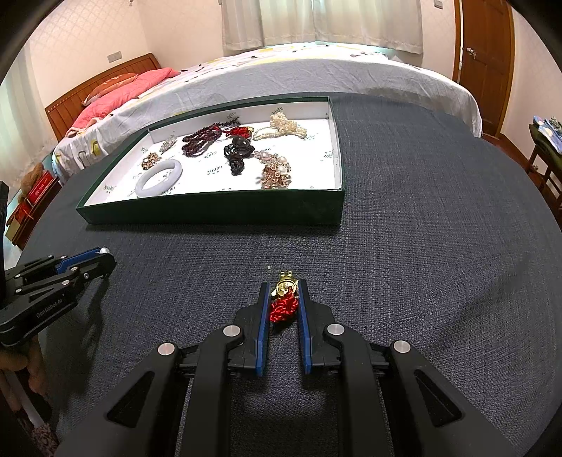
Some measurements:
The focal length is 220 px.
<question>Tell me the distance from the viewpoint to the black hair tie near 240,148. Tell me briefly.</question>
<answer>Approximately 22.8 centimeters.</answer>
